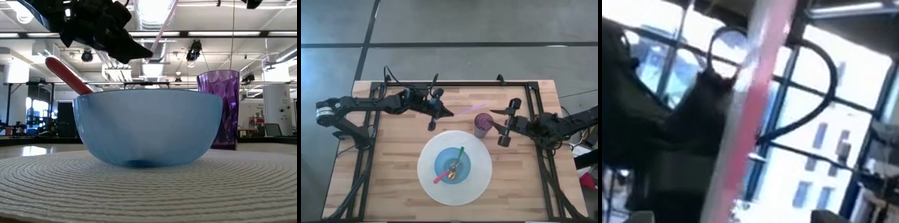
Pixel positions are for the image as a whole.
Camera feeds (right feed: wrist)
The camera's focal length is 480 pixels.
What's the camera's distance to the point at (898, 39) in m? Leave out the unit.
5.48

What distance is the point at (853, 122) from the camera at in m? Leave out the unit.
5.28

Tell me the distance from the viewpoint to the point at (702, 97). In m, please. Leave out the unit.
0.38

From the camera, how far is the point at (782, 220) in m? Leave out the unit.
4.89

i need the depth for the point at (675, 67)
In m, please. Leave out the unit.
4.74

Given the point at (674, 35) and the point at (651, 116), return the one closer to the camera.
point at (651, 116)

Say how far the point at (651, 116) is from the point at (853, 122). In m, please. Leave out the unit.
4.98

